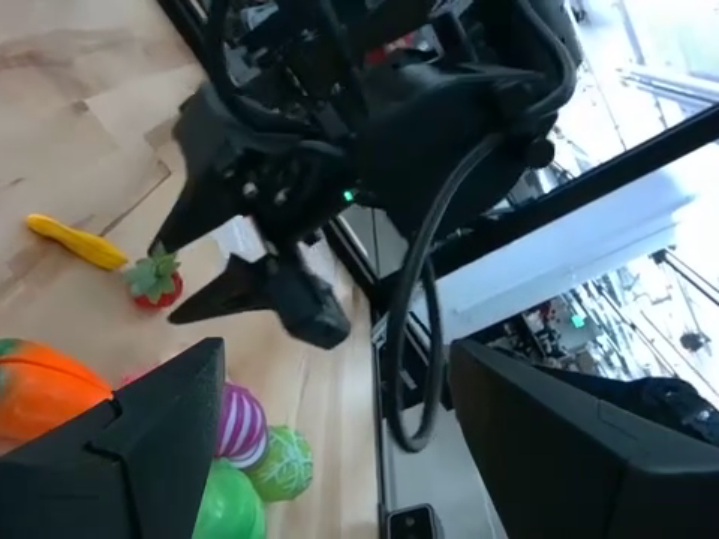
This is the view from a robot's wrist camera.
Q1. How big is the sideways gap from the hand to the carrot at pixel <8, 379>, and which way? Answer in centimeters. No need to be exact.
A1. left: 12 centimeters

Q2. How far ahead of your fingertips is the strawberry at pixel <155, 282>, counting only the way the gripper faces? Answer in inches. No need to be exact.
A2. roughly 8 inches

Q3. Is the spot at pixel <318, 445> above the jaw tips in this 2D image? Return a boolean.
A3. false

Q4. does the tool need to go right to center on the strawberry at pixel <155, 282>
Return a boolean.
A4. false

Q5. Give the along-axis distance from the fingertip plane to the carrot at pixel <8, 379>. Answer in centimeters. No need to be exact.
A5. roughly 7 centimeters

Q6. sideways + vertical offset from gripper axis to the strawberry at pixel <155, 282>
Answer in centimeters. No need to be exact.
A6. left: 10 centimeters, down: 6 centimeters

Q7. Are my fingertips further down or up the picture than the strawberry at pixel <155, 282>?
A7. down

